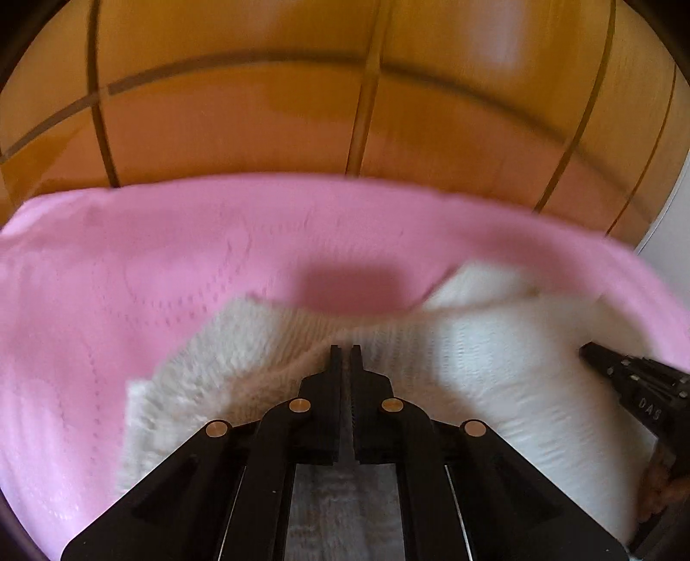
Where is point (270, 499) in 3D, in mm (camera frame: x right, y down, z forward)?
(-16, 48, 44)

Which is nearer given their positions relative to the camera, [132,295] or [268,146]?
[132,295]

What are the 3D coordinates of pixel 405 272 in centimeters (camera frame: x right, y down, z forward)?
(5.3, -1.3, 22.3)

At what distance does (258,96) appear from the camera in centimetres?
24.4

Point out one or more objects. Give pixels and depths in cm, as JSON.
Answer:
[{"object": "pink embossed sheet", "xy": [130, 268], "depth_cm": 18.5}, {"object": "white knitted garment", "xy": [496, 371], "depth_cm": 13.1}]

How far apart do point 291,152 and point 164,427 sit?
32.7cm

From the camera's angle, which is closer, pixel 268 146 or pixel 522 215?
pixel 268 146

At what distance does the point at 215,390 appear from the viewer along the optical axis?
111mm

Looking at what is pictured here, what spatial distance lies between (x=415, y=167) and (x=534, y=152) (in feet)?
0.693

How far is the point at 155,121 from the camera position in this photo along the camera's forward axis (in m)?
0.234

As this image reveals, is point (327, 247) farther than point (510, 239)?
No

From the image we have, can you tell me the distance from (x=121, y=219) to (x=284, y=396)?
0.987 feet

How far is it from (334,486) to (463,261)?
22.6 cm

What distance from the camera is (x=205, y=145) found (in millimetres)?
282

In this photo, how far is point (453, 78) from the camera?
8.92 inches

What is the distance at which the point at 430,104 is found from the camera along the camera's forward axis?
0.852 feet

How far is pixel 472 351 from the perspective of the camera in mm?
140

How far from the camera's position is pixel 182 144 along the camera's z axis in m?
0.273
